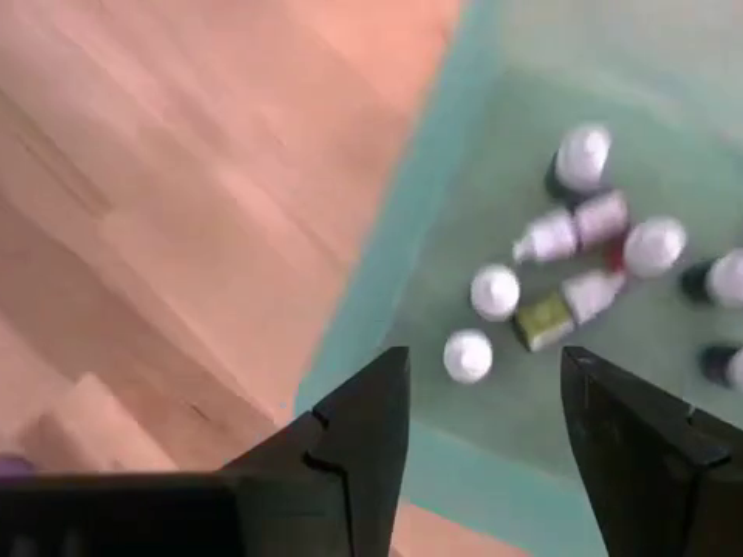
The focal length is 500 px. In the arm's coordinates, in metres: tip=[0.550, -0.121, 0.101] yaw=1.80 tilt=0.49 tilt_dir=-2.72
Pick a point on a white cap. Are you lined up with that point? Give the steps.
White cap: at (468, 356)
Going straight down, the gripper lands at: (491, 355)
Error right in the picture ≈ -0.008 m
Error up in the picture ≈ -0.001 m
Picture right, in the arm's axes = (cos(yaw), sin(yaw)) = (cos(1.80), sin(1.80)) = (-0.227, 0.974)
Picture up, in the arm's axes = (-sin(yaw), cos(yaw)) = (-0.974, -0.227)
Move = error right · picture right + error up · picture up = -0.008 · (-0.227, 0.974) + (-0.001) · (-0.974, -0.227) = (0.003, -0.008) m
Goal = tip + move = (0.550, -0.121) + (0.003, -0.008) = (0.553, -0.129) m
Length of the move = √(0.003² + (-0.008)²) = 0.009 m
Lined up (within 0.02 m)? 0.009 < 0.02, so yes
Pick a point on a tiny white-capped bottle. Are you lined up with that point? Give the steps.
Tiny white-capped bottle: at (494, 288)
Going straight down, the gripper lands at: (491, 355)
Error right in the picture ≈ 0.002 m
Error up in the picture ≈ 0.026 m
Picture right, in the arm's axes = (cos(yaw), sin(yaw)) = (cos(1.80), sin(1.80)) = (-0.227, 0.974)
Picture up, in the arm's axes = (-sin(yaw), cos(yaw)) = (-0.974, -0.227)
Move = error right · picture right + error up · picture up = 0.002 · (-0.227, 0.974) + 0.026 · (-0.974, -0.227) = (-0.026, -0.004) m
Goal = tip + move = (0.550, -0.121) + (-0.026, -0.004) = (0.524, -0.125) m
Length of the move = √((-0.026)² + (-0.004)²) = 0.026 m
Lined up (within 0.02 m)? 0.026 ≥ 0.02, so no
